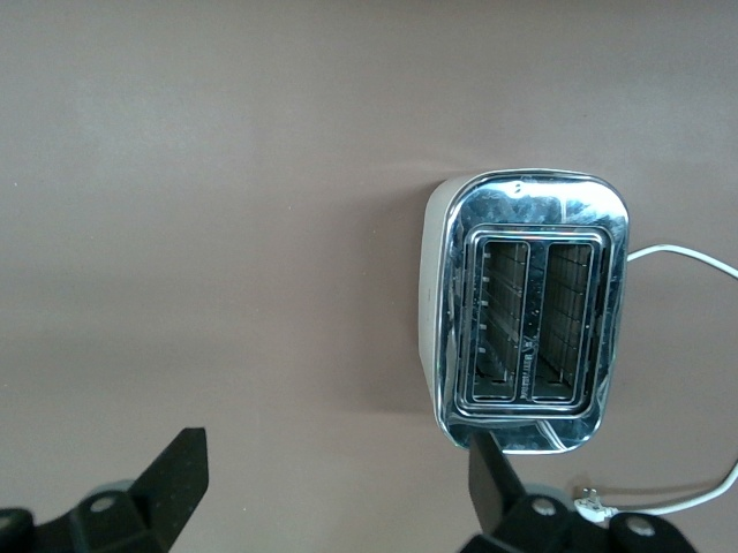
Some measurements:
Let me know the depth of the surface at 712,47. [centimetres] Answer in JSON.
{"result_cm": 49.6}

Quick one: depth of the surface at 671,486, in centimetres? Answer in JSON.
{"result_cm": 60.1}

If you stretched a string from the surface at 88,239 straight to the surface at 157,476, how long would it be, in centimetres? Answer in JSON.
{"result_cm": 52.3}

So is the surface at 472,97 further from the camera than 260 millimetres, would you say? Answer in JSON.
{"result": true}

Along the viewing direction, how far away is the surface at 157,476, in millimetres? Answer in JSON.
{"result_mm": 117}

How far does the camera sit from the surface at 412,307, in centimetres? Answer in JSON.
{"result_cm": 55.5}

